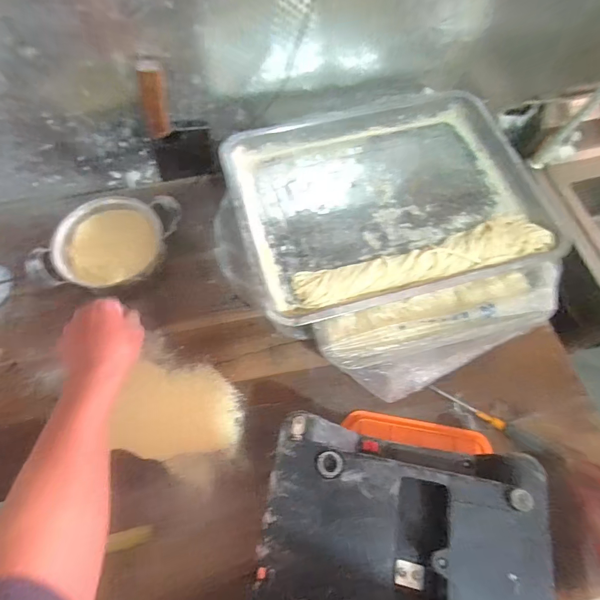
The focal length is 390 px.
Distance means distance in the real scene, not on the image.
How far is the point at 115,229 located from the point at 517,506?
63.9 cm

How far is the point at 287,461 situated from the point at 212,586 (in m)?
0.199

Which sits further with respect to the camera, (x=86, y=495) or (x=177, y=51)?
(x=177, y=51)

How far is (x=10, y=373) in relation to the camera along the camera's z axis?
0.568m

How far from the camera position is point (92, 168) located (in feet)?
2.170

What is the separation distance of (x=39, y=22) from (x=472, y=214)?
622mm

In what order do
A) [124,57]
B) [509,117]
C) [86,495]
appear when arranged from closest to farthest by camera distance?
[86,495]
[124,57]
[509,117]

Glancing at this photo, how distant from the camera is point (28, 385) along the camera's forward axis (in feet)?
1.842

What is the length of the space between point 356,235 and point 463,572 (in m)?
0.414

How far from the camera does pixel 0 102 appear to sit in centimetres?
53.3

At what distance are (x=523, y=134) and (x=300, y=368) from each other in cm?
71.4

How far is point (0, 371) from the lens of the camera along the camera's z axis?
1.865 ft

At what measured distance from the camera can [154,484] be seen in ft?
1.651

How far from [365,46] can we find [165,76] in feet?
0.982

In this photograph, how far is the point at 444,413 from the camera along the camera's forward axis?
548mm

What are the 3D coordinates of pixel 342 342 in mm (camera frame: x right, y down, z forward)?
(57, 57, 516)

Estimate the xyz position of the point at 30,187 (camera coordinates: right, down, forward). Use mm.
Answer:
(-459, -192, 657)

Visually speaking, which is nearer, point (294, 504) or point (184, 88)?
point (294, 504)

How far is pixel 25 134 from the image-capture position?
582mm

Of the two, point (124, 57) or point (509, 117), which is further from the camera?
point (509, 117)

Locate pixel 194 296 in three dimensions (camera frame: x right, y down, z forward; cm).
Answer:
(-16.9, -0.6, 61.6)

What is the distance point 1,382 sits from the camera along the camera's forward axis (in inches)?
22.13

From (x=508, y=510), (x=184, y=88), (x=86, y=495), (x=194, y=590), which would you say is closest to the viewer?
(x=86, y=495)
